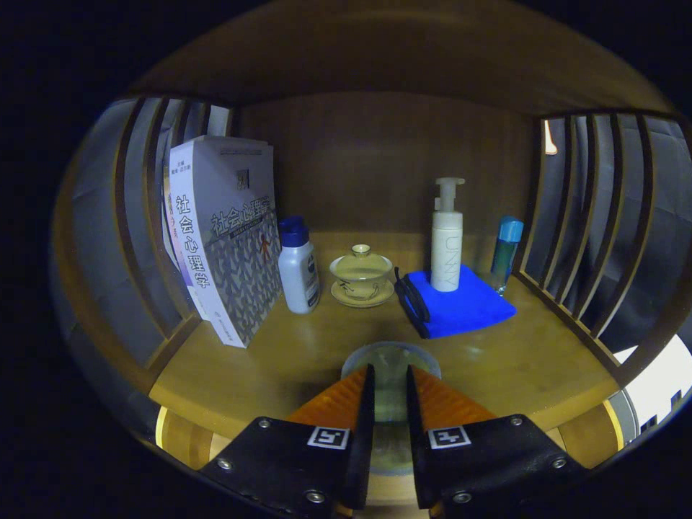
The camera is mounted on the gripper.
Question: From this vantage point, how far off is the spot at pixel (262, 202) (cm)? Leave out the unit.
Answer: 29.0

Question: Can you tell how far the spot at pixel (522, 401) is from the camera (cm)? Leave out the unit.
Answer: 13.1

Question: Which is farther out, the spot at pixel (300, 148) or the spot at pixel (323, 265)?
Answer: spot at pixel (323, 265)

Question: Based on this photo, what's the distance between the spot at pixel (522, 401) and the spot at pixel (323, 265) (cm)? Leave out the unit.
Answer: 37.2

Question: Measure the spot at pixel (254, 132) to the spot at pixel (262, 202), straight line. Measure in cm. Leave out the unit.
Answer: 17.1

Question: How far apart, point to point, are the spot at pixel (343, 152) and the spot at pixel (300, 148) (cm)? Leave out the unit.
Answer: 6.9

Question: Please tell me the depth of the spot at pixel (254, 132) as seen from the camera. Measure in cm. Leave out the unit.
Answer: 32.2

